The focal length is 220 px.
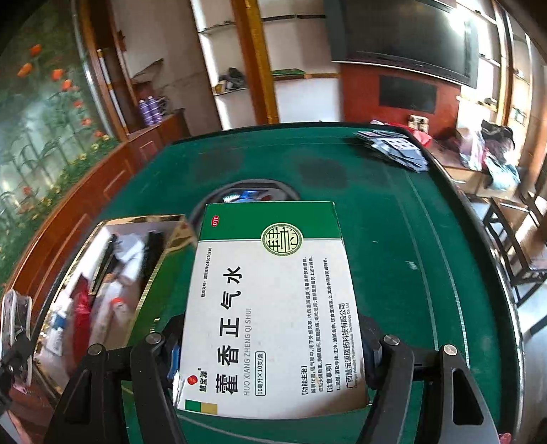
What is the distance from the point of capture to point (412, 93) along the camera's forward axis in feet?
3.88

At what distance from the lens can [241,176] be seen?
0.44 meters

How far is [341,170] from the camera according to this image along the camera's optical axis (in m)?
0.41

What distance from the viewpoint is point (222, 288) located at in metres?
0.09

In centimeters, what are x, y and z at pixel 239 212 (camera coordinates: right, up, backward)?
(-1.7, 0.5, -11.0)

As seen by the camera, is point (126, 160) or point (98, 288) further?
point (126, 160)

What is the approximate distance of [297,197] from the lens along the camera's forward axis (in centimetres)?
36.3

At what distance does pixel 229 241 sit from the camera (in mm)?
99

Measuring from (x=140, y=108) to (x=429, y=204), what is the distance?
1.69 metres

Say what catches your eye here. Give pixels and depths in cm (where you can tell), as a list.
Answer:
- red packet [81, 305]
- green table [381, 223]: 29.3 cm
- tray [146, 220]: 33.0 cm

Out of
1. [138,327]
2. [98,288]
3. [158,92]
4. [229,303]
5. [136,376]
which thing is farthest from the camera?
[158,92]

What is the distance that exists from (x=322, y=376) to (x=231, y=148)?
1.910 ft

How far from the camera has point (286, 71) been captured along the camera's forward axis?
4.182ft

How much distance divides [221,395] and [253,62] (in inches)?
63.61

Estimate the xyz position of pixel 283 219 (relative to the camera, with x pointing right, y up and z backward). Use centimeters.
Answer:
(0.5, 0.1, -10.7)

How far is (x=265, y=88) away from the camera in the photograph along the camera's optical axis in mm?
1320

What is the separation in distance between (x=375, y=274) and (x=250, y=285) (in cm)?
20.3

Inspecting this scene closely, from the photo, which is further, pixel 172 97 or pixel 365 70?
pixel 172 97
